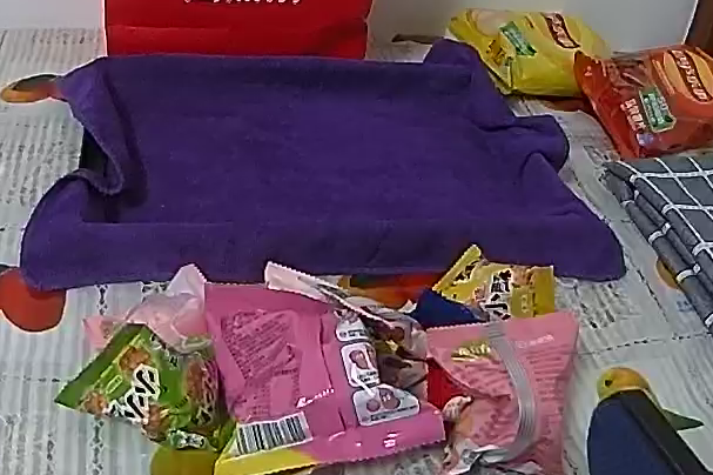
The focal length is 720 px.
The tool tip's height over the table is 20.8 cm.
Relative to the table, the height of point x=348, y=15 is 6.7 cm.
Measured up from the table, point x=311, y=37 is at 4.6 cm.
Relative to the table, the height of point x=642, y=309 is 0.0 cm.
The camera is 31.6 cm above the table.
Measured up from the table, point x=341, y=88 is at 1.7 cm.
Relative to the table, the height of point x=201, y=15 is 6.4 cm.
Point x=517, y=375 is 6.6 cm above the table.
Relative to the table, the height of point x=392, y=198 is 0.0 cm.
